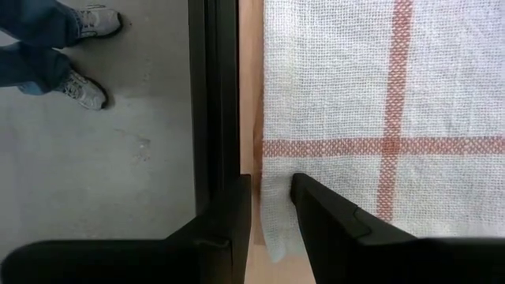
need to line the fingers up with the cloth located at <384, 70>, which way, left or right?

right

